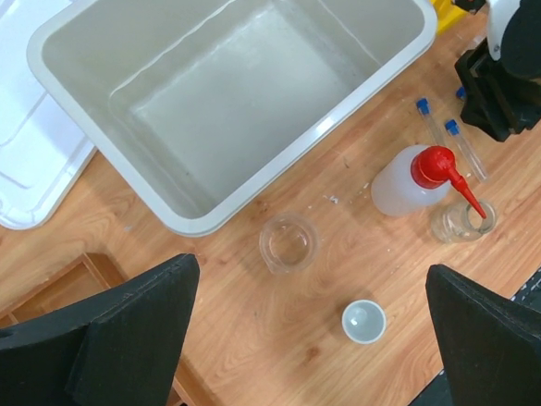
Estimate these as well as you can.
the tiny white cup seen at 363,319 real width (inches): 1.8
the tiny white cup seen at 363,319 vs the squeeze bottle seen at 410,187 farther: tiny white cup
